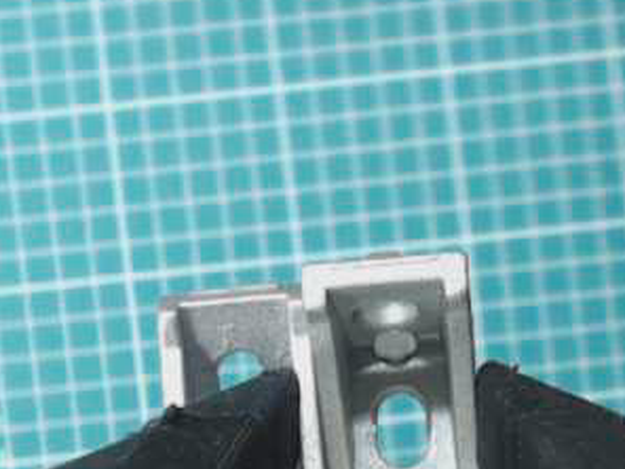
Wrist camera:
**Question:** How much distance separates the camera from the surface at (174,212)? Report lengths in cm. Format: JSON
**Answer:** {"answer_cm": 38.7}

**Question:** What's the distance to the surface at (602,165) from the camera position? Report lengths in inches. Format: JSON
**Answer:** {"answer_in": 15.3}

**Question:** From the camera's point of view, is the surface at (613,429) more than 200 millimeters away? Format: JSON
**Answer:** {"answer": false}

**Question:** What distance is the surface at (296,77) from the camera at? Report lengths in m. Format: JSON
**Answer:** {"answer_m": 0.390}

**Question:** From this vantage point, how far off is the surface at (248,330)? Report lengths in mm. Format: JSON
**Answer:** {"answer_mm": 157}

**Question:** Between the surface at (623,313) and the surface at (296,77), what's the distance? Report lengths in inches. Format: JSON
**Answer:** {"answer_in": 4.5}

